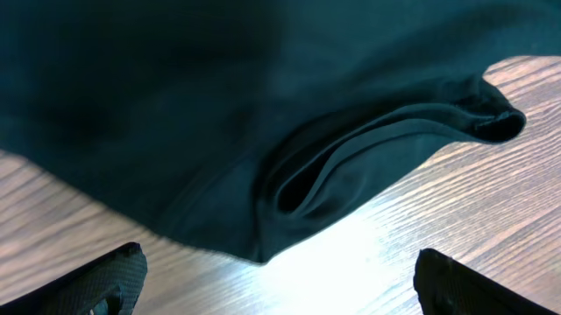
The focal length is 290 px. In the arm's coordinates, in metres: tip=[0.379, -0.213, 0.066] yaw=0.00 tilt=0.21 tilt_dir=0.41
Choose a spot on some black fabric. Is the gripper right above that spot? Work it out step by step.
Black fabric: at (232, 115)
Going straight down, the gripper lands at: (255, 173)
Error right in the picture ≈ -0.012 m
Error up in the picture ≈ 0.034 m
Picture right, in the arm's axes = (cos(yaw), sin(yaw)) = (cos(0.00), sin(0.00)) = (1.000, 0.000)
Picture up, in the arm's axes = (-sin(yaw), cos(yaw)) = (0.000, 1.000)
Move = error right × picture right + error up × picture up = -0.012 × (1.000, 0.000) + 0.034 × (0.000, 1.000) = (-0.012, 0.034) m
Target = tip + move = (0.379, -0.213) + (-0.012, 0.034) = (0.367, -0.179) m
Length of the move = √((-0.012)² + 0.034²) = 0.036 m
Lined up (within 0.02 m)? 0.036 ≥ 0.02, so no
